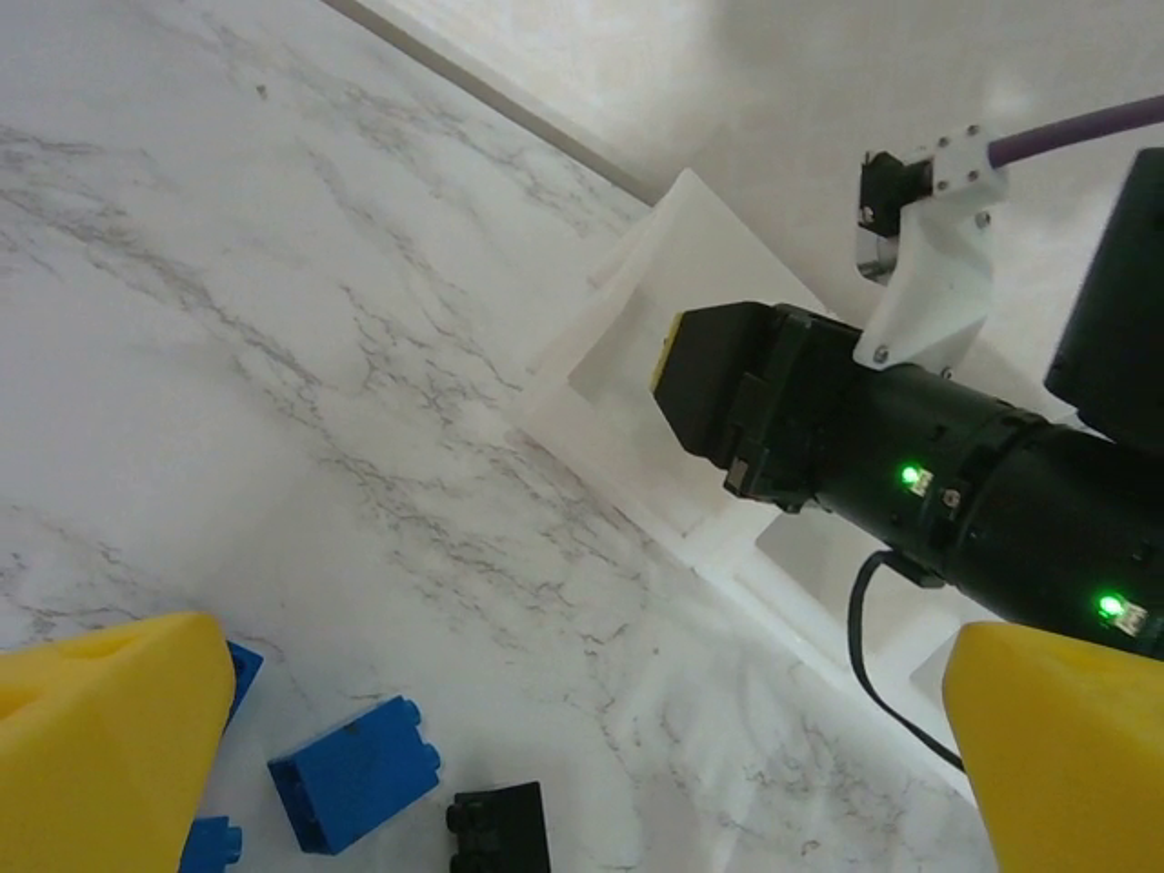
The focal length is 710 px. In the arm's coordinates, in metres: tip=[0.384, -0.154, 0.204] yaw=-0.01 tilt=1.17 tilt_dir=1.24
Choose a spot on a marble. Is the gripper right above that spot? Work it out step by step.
Marble: pixel (293, 264)
Where the gripper would land: (236, 772)
Gap right in the picture ≈ -0.028 m (as if seen from straight overhead; perspective puts the point's pixel right of the landing spot)
Gap up in the picture ≈ 0.204 m
Picture right, in the arm's axes = (cos(yaw), sin(yaw)) = (cos(-0.01), sin(-0.01)) = (1.000, -0.010)
Picture up, in the arm's axes = (-sin(yaw), cos(yaw)) = (0.010, 1.000)
Move = gap right · picture right + gap up · picture up = -0.028 · (1.000, -0.010) + 0.204 · (0.010, 1.000) = (-0.026, 0.204) m
Target = tip + move = (0.384, -0.154) + (-0.026, 0.204) = (0.358, 0.050) m
Distance to move = √((-0.026)² + 0.204²) = 0.206 m
Lined up (within 0.02 m)? 0.206 ≥ 0.02, so no
